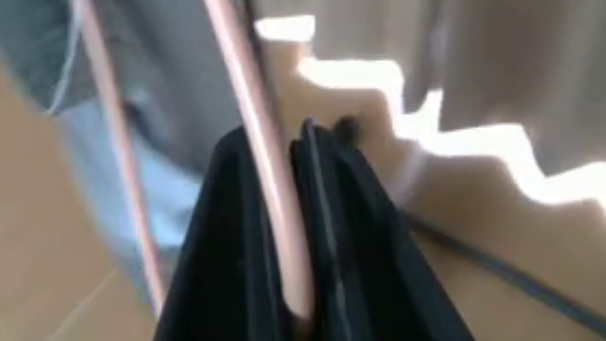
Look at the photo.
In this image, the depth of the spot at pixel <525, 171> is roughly 120 centimeters.
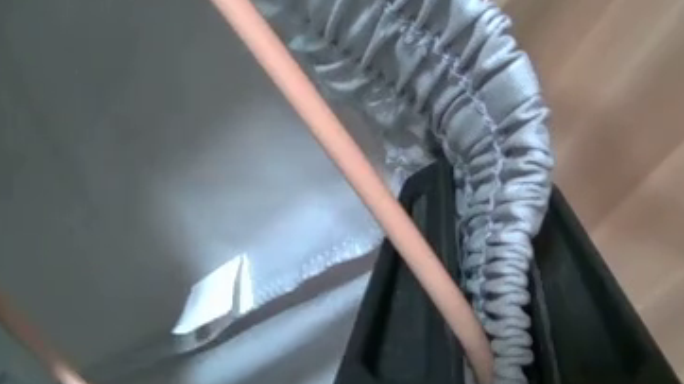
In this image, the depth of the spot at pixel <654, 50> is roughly 57 centimeters.
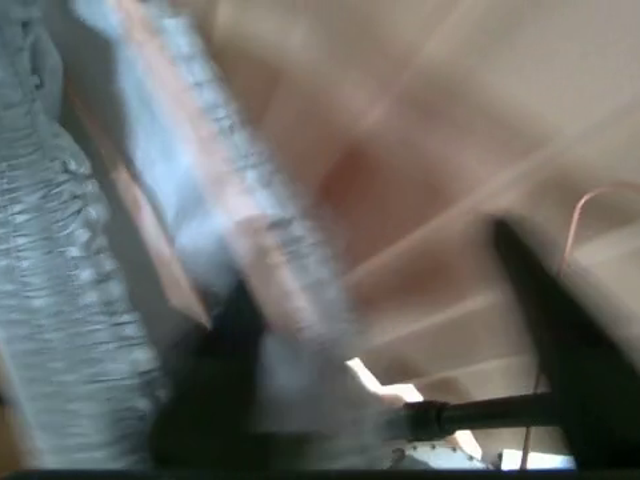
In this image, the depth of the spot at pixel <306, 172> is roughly 64 centimeters.
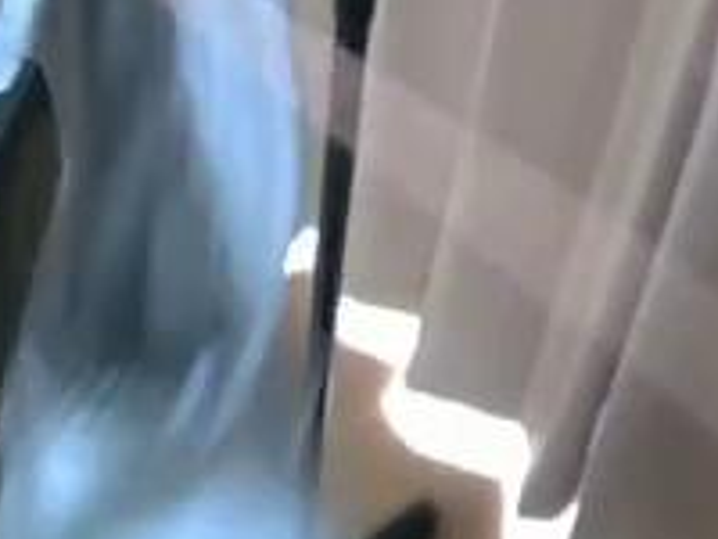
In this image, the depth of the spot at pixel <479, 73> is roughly 103 centimeters.
